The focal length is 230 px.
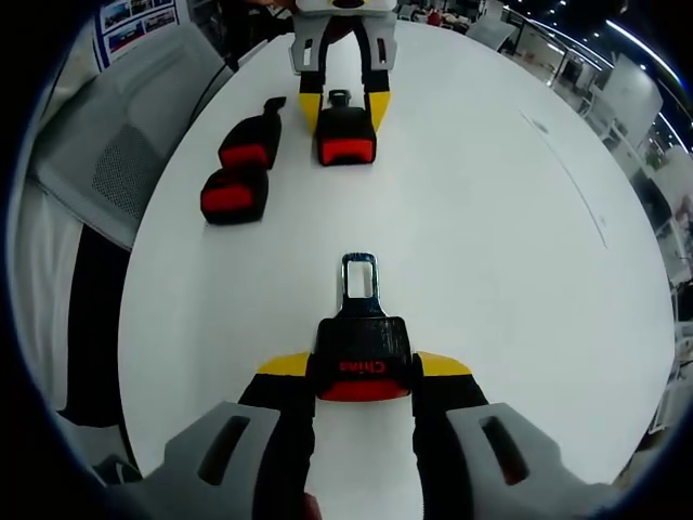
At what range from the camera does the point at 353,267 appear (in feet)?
0.507

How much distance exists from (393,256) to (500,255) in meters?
0.098

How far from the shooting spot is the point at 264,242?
16.4 cm

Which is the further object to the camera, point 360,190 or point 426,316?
point 360,190

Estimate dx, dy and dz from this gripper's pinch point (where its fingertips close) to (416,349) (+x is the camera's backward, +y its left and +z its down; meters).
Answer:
(-0.010, -0.036, -0.005)

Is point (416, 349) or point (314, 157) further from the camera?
point (314, 157)

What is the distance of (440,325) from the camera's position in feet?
0.468

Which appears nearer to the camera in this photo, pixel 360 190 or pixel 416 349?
pixel 416 349

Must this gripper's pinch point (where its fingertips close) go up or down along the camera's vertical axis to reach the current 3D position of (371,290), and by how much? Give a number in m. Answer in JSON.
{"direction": "up", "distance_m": 0.042}

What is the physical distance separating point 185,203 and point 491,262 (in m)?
0.286

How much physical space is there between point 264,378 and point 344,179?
0.168m

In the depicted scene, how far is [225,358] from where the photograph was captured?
0.126 metres

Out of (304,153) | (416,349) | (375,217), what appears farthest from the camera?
(304,153)

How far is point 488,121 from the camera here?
0.900ft

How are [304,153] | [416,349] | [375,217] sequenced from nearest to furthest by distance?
[416,349], [375,217], [304,153]

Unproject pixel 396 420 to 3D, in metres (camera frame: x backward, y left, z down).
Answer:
(-0.115, -0.027, 0.099)

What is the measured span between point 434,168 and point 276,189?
0.154m

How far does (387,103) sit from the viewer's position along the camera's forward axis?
18.6 cm

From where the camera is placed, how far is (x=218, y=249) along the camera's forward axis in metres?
0.159

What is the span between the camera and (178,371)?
11.6 cm

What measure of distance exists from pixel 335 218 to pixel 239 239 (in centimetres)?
7.7

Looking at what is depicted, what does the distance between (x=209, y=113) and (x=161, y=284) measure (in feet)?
0.945

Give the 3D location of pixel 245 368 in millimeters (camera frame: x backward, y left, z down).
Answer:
(-124, 69, 70)

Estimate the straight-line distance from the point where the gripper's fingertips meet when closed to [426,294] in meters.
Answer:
0.066

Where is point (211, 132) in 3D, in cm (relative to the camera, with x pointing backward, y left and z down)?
(-23.1, 19.0, -17.2)

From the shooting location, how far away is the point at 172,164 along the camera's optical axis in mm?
206

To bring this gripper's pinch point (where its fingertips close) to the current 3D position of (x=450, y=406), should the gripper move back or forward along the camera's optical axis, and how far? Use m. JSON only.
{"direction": "back", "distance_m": 0.063}
